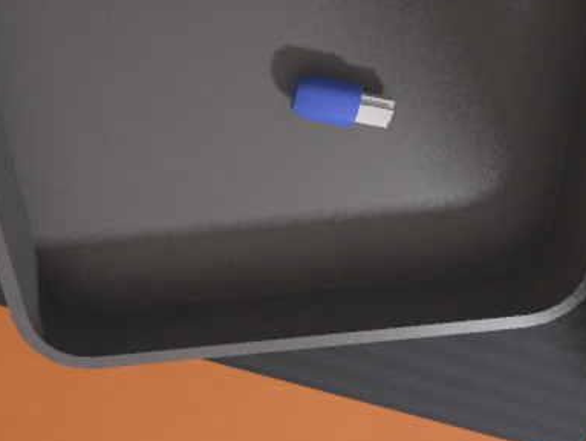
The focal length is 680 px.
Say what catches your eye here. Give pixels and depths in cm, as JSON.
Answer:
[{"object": "tray", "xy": [198, 46], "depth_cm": 28.6}, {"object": "plug", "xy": [340, 103], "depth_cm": 29.1}]

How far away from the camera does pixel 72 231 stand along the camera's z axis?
0.316 meters

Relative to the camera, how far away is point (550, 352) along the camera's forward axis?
387 mm

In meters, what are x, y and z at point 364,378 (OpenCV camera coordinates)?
(0.040, 0.089, 0.380)

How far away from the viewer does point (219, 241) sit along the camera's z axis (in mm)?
327

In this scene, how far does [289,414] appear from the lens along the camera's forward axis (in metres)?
0.387

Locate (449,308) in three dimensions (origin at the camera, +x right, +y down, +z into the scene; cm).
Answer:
(7.4, 4.2, 32.9)

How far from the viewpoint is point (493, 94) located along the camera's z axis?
311 millimetres

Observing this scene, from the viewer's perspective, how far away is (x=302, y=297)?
1.122 ft

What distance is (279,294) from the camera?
1.132 ft

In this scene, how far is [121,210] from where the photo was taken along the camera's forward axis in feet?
1.030
